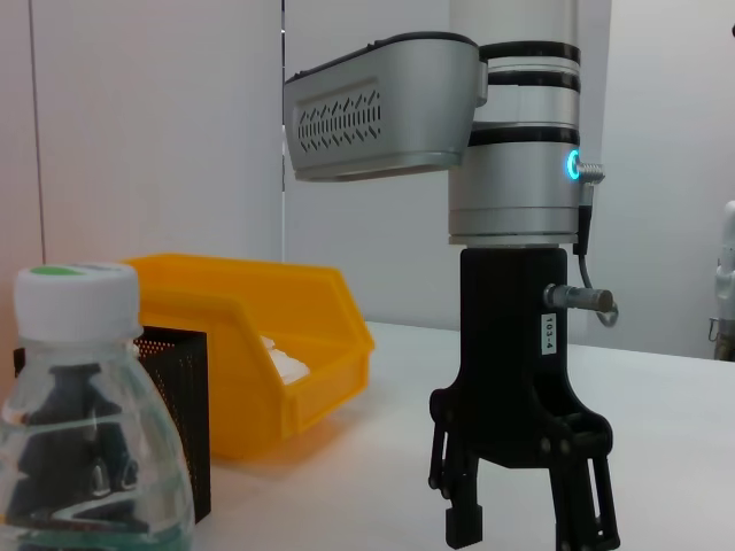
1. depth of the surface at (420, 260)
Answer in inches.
34.4 in
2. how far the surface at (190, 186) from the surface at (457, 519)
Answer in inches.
21.3 in
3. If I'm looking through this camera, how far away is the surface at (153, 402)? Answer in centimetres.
20.6 cm
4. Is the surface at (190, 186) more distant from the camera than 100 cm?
no
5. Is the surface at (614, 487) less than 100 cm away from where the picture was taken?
yes
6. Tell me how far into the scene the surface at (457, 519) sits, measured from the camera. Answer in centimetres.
30.3 cm
